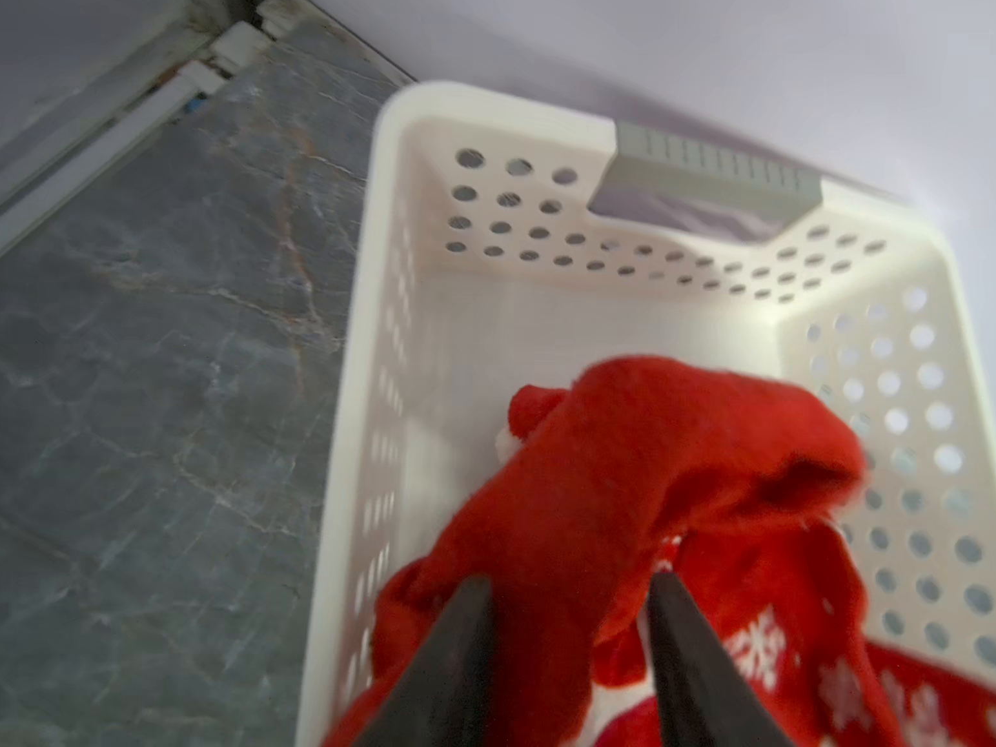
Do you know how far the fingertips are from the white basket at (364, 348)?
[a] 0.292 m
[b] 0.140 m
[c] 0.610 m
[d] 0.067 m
d
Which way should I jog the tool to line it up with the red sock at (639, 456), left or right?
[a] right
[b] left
a
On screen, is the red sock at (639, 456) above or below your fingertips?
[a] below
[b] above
b
